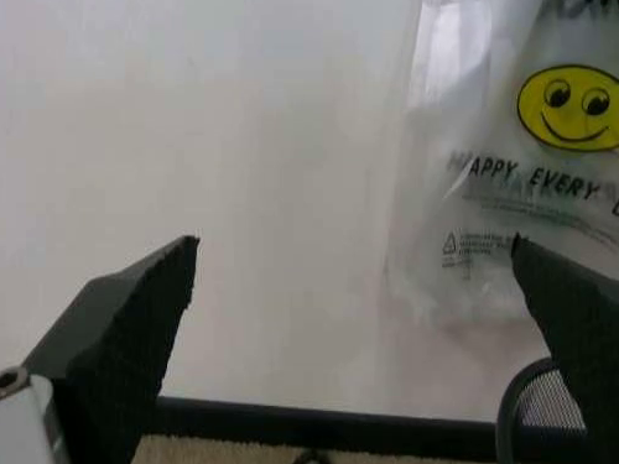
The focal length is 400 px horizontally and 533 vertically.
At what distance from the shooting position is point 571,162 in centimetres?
39.6

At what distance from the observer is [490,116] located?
15.38 inches

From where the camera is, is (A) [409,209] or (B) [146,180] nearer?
(A) [409,209]

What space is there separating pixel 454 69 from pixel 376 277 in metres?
0.196

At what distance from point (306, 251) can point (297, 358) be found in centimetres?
11.6

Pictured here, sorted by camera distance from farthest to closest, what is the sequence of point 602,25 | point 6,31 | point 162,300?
point 6,31 > point 602,25 > point 162,300

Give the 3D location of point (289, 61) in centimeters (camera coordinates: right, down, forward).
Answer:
(-2.0, -13.0, 41.4)

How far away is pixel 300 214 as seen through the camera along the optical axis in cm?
46.2

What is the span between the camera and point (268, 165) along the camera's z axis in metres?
0.447

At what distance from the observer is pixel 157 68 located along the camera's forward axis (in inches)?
16.61

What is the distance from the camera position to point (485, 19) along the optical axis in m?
0.367

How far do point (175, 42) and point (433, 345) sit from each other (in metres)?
0.399

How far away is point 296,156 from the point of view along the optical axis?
44.3cm

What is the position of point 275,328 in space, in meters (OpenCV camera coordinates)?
(-0.042, 0.092, 0.509)

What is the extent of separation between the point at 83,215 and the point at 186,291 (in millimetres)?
425

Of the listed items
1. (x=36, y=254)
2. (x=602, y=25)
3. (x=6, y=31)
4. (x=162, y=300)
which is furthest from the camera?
(x=36, y=254)

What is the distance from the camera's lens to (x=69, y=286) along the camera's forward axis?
504 mm

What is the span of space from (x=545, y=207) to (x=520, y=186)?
0.033 metres

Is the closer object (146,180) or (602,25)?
(602,25)

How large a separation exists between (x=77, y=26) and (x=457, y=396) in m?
0.552

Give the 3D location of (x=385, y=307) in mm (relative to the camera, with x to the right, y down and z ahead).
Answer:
(95, 70, 493)

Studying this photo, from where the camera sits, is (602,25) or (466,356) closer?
(602,25)

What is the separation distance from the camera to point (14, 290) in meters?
0.509
